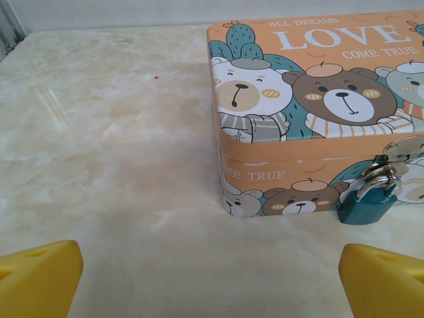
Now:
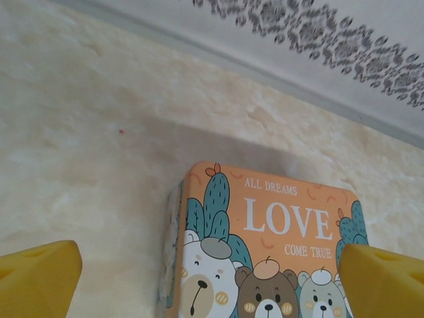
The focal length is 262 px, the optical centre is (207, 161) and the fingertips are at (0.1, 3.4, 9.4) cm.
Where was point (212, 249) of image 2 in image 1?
[246, 65]
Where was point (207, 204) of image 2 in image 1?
[231, 41]
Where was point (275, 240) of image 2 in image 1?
[326, 51]
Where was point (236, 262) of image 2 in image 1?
[280, 69]
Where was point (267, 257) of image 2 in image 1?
[321, 62]
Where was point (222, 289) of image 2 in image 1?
[269, 87]
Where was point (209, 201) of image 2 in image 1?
[232, 40]
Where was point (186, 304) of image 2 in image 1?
[225, 100]
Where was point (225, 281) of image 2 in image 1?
[271, 82]
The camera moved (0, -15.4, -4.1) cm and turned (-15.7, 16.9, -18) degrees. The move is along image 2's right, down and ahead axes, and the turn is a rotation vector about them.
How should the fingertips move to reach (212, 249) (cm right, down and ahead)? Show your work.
Match in image 1: (246, 65)
Lens distortion: small
Without the rotation = (246, 65) rotated by (15.7, -16.9, 18) degrees = (213, -17)
Shift in y = -17 - 249 = -266 px
Pixels from centre = -17 - 161 = -178 px
Depth = (focal length * move down - pixels from centre * move ahead) / shift = (262 * (-15.4) - (-178) * (-4.1)) / (-266) = (-4034.8 - 729.8) / (-266) = -4764.6 / (-266) = 17.9 cm
Right of the camera = (x - centre x) * depth / focal length = (212 - 207) * 17.9 / 262 = 0.3 cm
Down from the camera = (y - centre y) * depth / focal length = (249 - 161) * 17.9 / 262 = 6.0 cm
From the fingertips = (right, down, depth) - fingertips = (0.3, 6.0, 17.9) - (0.1, 3.4, 9.4) = (0.2, 2.6, 8.5) cm
Would closing now pinch that exact spot? no
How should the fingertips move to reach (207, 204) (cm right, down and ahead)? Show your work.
Match in image 1: (231, 41)
Lens distortion: small
Without the rotation = (231, 41) rotated by (15.7, -16.9, 18) degrees = (207, -55)
Shift in y = -55 - 204 = -259 px
Pixels from centre = -55 - 161 = -216 px
Depth = (focal length * move down - pixels from centre * move ahead) / shift = (262 * (-15.4) - (-216) * (-4.1)) / (-259) = (-4034.8 - 885.6) / (-259) = -4920.4 / (-259) = 19.0 cm
Right of the camera = (x - centre x) * depth / focal length = (207 - 207) * 19.0 / 262 = 0.0 cm
Down from the camera = (y - centre y) * depth / focal length = (204 - 161) * 19.0 / 262 = 3.1 cm
From the fingertips = (right, down, depth) - fingertips = (0.0, 3.1, 19.0) - (0.1, 3.4, 9.4) = (-0.1, -0.3, 9.6) cm
Would closing now pinch that exact spot? no
